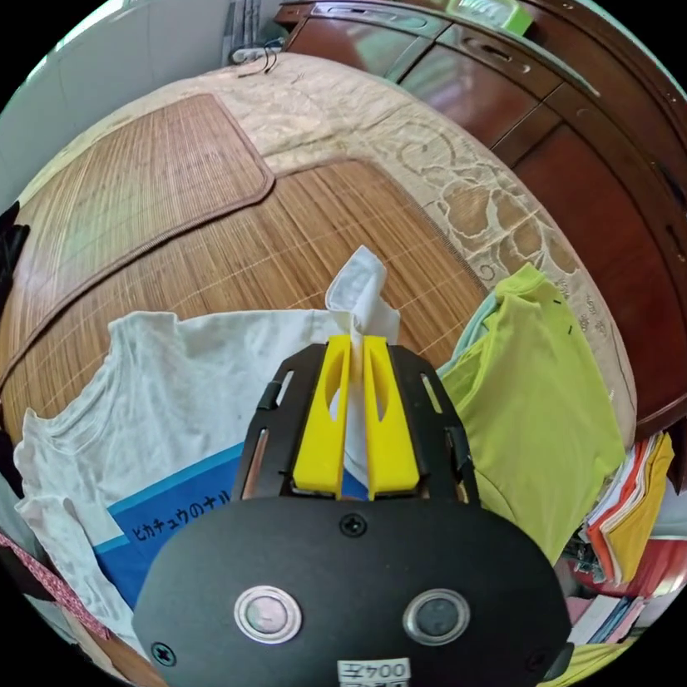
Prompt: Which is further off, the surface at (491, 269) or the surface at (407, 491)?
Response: The surface at (491, 269)

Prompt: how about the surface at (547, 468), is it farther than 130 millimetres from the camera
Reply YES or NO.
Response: YES

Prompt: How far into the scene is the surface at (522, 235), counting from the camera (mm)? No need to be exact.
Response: 325 millimetres

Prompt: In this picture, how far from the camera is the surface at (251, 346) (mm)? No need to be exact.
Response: 249 millimetres

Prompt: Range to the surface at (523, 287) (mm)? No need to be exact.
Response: 281 millimetres

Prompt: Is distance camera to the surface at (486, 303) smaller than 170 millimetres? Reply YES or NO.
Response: NO

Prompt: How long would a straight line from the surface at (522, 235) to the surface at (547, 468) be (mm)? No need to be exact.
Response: 398 millimetres

